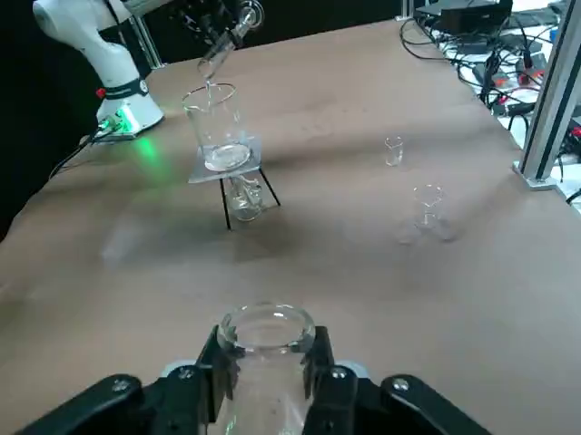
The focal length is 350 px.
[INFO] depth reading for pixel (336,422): 7.9 cm
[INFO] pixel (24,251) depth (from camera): 76.5 cm
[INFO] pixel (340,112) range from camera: 96.7 cm
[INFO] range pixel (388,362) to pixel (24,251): 78.5 cm
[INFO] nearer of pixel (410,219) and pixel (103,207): Pixel (410,219)
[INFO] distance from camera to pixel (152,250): 68.7 cm
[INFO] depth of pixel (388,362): 44.1 cm
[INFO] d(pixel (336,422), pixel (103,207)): 89.1 cm
